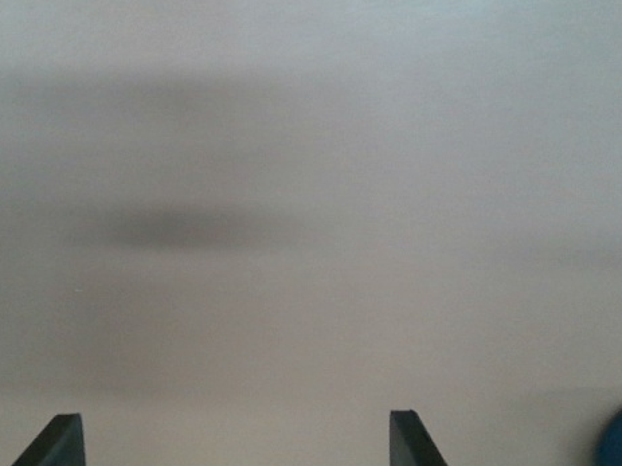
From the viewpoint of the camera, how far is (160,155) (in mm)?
394

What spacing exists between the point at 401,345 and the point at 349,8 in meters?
0.278

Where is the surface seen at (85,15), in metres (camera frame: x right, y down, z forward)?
(-0.161, -0.155, 0.356)

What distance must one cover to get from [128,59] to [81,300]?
0.689ft

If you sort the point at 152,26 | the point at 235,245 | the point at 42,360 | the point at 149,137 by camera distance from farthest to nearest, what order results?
1. the point at 42,360
2. the point at 235,245
3. the point at 149,137
4. the point at 152,26

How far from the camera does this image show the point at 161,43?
364 millimetres

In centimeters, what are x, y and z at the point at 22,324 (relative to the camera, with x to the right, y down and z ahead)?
(-26.0, 8.2, 44.9)

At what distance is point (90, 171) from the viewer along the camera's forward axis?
398 millimetres

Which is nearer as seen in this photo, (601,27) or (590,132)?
(601,27)

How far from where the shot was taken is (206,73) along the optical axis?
37.3cm

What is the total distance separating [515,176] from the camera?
0.407 m

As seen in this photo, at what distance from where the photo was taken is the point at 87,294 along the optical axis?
0.439 meters

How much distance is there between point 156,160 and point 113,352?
0.614 ft

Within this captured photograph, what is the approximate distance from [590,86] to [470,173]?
0.330ft

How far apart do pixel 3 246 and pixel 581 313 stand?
1.612ft

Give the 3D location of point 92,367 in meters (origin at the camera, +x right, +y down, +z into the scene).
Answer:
(-0.202, 0.124, 0.466)

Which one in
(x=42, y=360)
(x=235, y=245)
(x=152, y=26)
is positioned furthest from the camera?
(x=42, y=360)

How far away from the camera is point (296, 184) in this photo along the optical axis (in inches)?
15.97

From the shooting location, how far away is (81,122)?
38.4cm

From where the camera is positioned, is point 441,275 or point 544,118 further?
point 441,275

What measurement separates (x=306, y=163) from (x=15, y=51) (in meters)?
0.231

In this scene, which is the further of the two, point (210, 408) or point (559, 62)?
point (210, 408)

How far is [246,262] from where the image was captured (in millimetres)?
430
